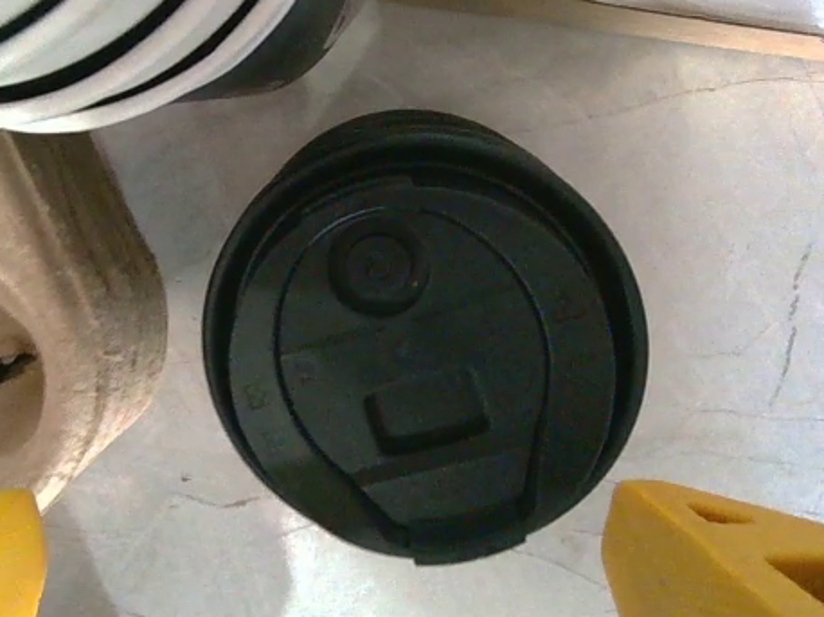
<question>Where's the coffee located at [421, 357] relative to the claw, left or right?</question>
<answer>Right, that's it.</answer>
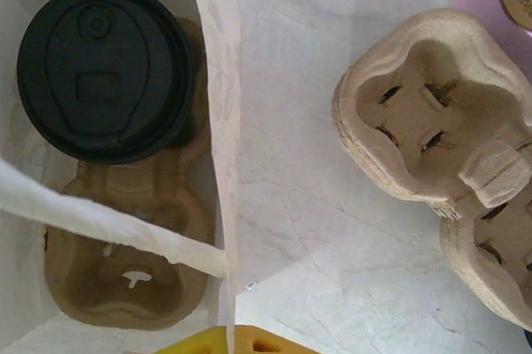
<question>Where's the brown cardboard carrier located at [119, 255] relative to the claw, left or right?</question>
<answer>Left, that's it.</answer>
